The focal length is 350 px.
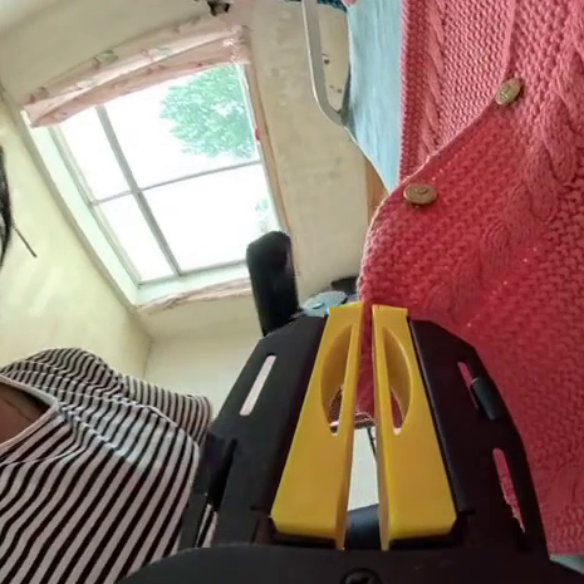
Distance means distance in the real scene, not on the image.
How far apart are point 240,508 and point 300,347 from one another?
0.048 meters

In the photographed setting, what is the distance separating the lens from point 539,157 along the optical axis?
4.70 inches

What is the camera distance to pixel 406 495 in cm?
5.8

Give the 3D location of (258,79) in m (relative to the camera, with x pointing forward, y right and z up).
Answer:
(2.475, -0.320, 1.624)

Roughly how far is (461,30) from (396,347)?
215 millimetres

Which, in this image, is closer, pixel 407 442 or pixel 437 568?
pixel 437 568

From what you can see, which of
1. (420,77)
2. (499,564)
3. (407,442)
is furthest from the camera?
(420,77)

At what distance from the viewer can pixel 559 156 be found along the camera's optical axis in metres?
0.112

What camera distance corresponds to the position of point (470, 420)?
7.0 cm

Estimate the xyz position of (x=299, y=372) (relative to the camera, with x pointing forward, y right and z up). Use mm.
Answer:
(89, 2, -21)

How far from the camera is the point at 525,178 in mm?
125

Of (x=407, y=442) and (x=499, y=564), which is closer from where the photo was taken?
(x=499, y=564)

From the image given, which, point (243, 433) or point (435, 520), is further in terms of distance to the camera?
point (243, 433)

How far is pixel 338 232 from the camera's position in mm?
3532

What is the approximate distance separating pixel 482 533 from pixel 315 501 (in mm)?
32

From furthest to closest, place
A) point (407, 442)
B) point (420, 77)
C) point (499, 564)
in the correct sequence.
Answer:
1. point (420, 77)
2. point (407, 442)
3. point (499, 564)

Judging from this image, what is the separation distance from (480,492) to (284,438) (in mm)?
43

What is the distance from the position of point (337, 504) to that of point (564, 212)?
142mm

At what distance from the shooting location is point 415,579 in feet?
0.130

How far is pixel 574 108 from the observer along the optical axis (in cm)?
9.8

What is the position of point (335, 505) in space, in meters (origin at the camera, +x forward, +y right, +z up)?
(0.059, 0.007, -0.040)

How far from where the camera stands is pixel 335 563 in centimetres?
4.4

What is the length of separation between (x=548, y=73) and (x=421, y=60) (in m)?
0.147
